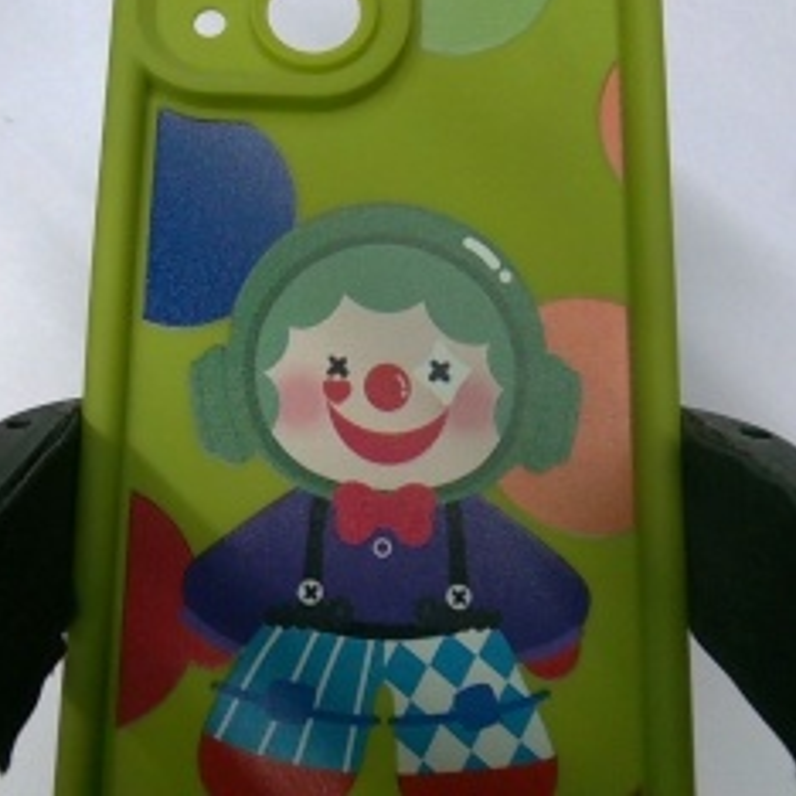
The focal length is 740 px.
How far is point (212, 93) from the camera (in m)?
0.09
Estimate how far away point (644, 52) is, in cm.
8.7
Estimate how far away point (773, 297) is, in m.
0.18
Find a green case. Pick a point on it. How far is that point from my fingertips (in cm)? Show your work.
Where the fingertips would meet: at (357, 430), depth ≈ 11.2 cm
Green case: at (382, 620), depth ≈ 7.8 cm
Ahead = object depth − fingertip depth = 7.8 − 11.2 = -3.4 cm
Right of the fingertips ≈ 0.0 cm
Down from the fingertips ≈ 1.8 cm
Total distance = √(ahead² + right² + down²) = √((-3.4)² + 0.0² + 1.8²) = 3.8 cm
